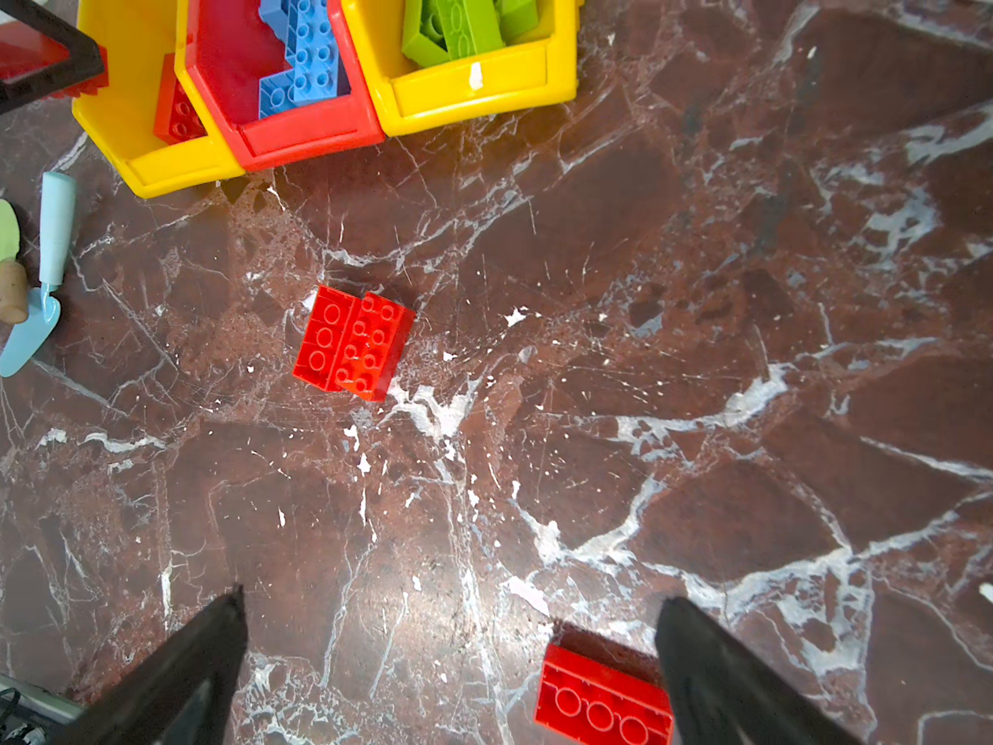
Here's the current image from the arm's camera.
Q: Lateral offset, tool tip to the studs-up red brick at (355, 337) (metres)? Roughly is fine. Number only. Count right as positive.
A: -0.06
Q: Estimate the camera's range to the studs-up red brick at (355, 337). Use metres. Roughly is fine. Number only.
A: 0.29
